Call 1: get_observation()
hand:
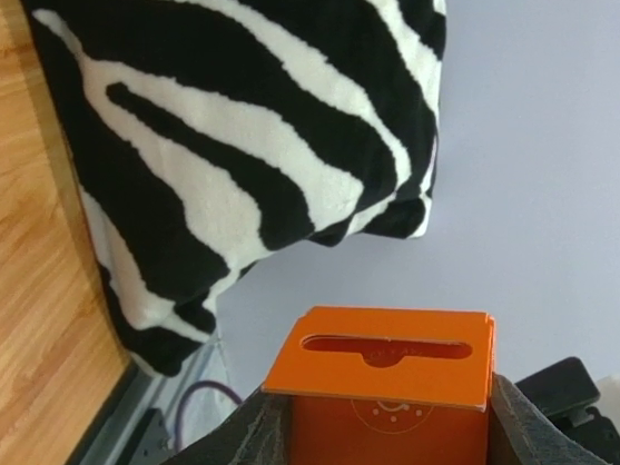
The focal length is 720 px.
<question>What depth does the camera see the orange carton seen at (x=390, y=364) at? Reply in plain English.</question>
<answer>Somewhere near 0.133 meters.</answer>
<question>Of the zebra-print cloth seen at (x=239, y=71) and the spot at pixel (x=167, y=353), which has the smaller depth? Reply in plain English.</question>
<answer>The zebra-print cloth seen at (x=239, y=71) is closer.</answer>
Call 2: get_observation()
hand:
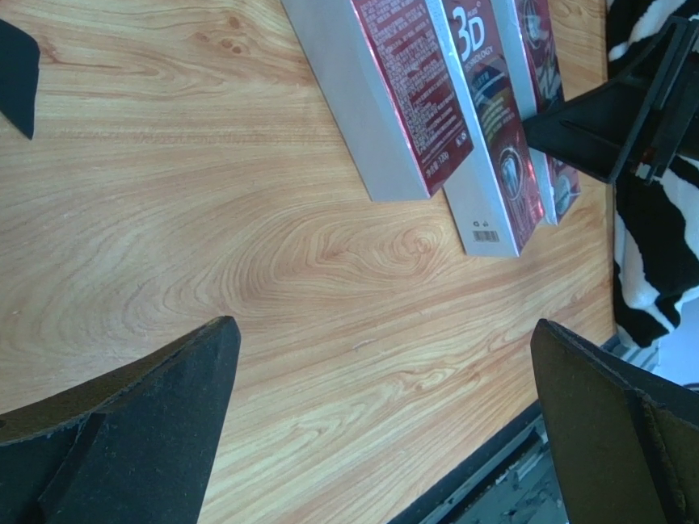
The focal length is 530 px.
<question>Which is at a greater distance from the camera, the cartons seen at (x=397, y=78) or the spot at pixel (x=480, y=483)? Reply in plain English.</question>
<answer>The spot at pixel (x=480, y=483).</answer>
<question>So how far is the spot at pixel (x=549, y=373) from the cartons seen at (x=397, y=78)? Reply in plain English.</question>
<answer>They're about 0.167 meters apart.</answer>
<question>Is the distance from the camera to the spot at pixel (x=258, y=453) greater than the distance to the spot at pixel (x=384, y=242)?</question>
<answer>no</answer>
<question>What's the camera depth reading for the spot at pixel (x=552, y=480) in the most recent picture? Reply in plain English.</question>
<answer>I'd estimate 0.495 meters.</answer>
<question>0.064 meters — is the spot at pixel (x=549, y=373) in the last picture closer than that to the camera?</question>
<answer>no</answer>
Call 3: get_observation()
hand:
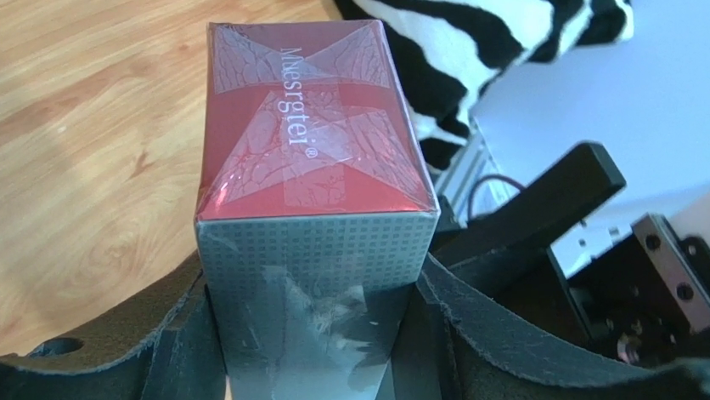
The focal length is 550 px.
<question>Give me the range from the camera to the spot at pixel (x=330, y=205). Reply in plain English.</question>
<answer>Somewhere near 0.092 meters.</answer>
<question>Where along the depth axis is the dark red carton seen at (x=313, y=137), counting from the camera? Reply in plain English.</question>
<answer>It's about 0.101 meters away.</answer>
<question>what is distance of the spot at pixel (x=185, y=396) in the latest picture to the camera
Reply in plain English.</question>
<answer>Estimated at 0.087 meters.</answer>
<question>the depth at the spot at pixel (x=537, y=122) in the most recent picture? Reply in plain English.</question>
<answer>It's 0.858 meters away.</answer>
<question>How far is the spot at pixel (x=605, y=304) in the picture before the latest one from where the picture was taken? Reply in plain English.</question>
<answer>0.608 meters from the camera.</answer>
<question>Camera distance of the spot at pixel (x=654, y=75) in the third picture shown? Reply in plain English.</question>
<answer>Its depth is about 0.750 meters.</answer>
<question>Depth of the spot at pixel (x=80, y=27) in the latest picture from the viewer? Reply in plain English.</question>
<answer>Somewhere near 0.363 meters.</answer>
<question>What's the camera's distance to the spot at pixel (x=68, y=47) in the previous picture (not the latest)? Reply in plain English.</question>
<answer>Close to 0.185 meters.</answer>
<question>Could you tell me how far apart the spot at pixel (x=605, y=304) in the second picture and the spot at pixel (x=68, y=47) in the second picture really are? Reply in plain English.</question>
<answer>0.598 meters or so.</answer>
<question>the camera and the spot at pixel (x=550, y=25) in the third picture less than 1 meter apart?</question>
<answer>yes</answer>
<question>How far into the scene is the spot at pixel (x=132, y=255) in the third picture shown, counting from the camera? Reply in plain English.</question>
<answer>Roughly 0.366 meters from the viewpoint.</answer>
